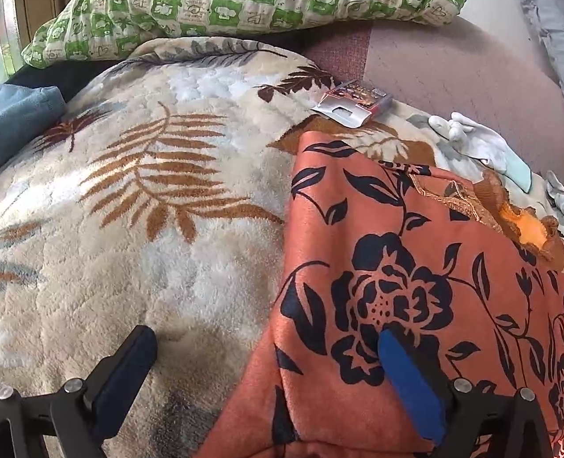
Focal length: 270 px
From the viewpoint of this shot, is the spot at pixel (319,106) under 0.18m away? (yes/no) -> no
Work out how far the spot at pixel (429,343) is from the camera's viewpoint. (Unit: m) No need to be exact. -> 0.10m
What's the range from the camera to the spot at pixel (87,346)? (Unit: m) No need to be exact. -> 0.09m
